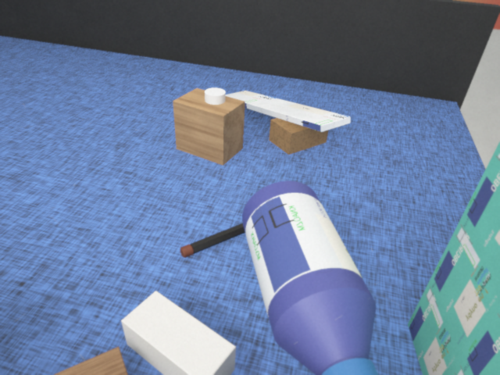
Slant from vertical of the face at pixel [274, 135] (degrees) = 0
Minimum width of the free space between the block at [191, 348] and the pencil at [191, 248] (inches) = 2
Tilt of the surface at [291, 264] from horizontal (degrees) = 33
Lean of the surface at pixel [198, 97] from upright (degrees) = 90
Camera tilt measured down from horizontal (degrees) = 36
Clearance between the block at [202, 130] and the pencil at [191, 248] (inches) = 4
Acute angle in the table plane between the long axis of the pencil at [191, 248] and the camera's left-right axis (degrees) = 33
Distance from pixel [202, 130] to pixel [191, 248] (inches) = 6
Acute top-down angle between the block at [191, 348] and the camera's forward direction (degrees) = 57
